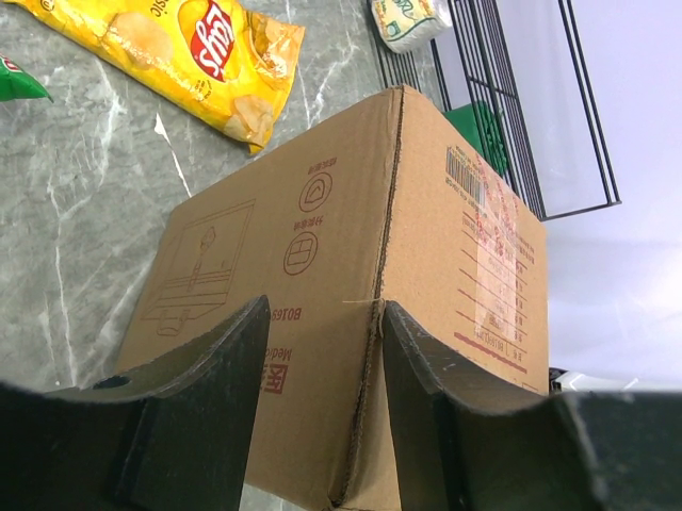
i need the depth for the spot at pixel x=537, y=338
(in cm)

Roughly 25.7 centimetres

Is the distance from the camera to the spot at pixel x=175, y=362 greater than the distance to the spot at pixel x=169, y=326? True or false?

False

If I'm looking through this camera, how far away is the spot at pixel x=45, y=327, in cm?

Roughly 29.7 centimetres

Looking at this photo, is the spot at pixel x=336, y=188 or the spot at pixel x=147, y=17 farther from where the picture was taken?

The spot at pixel x=147, y=17

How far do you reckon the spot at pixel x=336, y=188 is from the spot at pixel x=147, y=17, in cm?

Roughly 29.5 centimetres

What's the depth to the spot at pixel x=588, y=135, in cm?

Roughly 71.5 centimetres

